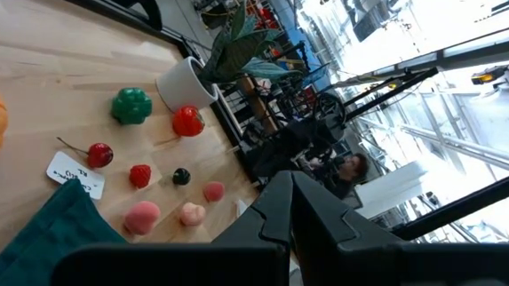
> If the arm drove the camera straight at either of the white tag seen at (65,169) or the small red tomato seen at (187,118) at the same speed, which would leave more time to stop before impact? Format: JSON
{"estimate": "the small red tomato"}
> Shifting the gripper to the camera's right: is that moving closer to the small red tomato seen at (187,118)? Format: JSON
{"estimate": "no"}
> In standard image coordinates, where y grows downward, which of the small red tomato seen at (187,118) or the white tag seen at (65,169) has the larger y value? Format: JSON
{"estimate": "the white tag"}
> Which vertical edge of the picture, left or right, is nearest to the white tag seen at (65,169)? Format: JSON
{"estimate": "left"}
> Consider two statements: the small red tomato seen at (187,118) is to the right of the white tag seen at (65,169), and the small red tomato seen at (187,118) is to the left of the white tag seen at (65,169). Which statement holds, the second claim or the first claim? Format: JSON
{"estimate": "the first claim"}
